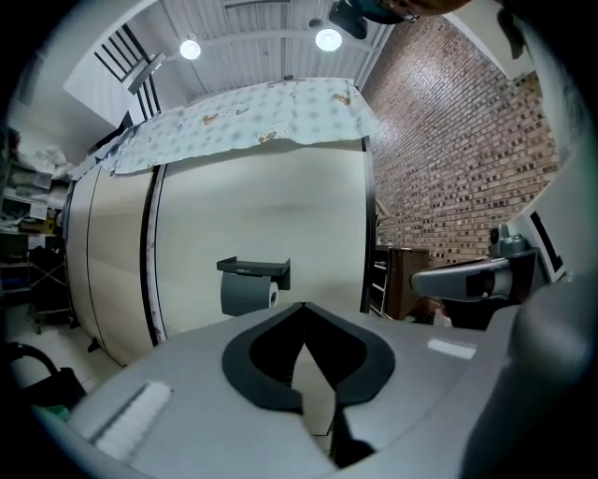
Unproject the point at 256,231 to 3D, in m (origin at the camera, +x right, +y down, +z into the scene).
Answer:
(-0.134, -0.018, 0.421)

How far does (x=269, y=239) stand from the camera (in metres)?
0.415

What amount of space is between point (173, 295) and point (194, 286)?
164 millimetres

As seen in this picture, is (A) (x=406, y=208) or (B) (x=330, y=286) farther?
(A) (x=406, y=208)

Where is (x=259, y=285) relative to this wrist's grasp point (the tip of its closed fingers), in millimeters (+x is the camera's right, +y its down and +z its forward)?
(-101, 57, 194)

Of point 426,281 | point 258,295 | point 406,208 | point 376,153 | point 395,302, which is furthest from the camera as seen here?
point 376,153

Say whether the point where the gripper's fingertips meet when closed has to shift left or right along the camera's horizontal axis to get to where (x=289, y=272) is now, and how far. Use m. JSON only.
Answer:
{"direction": "left", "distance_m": 0.040}

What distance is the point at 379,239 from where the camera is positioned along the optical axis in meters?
2.588

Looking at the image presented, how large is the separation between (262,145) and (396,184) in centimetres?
257.7

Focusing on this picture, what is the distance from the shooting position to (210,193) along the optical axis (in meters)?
0.450

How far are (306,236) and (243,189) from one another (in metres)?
0.260

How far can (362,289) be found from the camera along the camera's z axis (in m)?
0.380

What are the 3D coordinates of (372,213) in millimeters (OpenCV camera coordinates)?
(215, -70, 390)

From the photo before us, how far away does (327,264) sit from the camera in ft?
1.293

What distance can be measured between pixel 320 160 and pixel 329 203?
14.5cm

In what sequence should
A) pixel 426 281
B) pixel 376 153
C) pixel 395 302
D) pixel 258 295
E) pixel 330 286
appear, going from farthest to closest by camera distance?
pixel 376 153, pixel 395 302, pixel 330 286, pixel 258 295, pixel 426 281

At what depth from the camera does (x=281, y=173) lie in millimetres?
421

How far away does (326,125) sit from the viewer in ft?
1.289

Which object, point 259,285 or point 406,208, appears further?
point 406,208

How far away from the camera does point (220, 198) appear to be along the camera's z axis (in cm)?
44.3

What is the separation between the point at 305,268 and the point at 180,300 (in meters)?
0.546

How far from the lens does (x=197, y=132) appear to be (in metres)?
0.442

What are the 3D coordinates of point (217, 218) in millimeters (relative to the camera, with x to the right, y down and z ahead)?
(-284, -65, 441)

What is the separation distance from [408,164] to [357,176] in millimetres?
2307

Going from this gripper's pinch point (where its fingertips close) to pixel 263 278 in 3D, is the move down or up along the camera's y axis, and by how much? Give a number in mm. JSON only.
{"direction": "down", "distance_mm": 39}

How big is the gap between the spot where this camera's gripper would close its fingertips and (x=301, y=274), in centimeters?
29.6

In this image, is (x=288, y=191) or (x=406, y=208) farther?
(x=406, y=208)
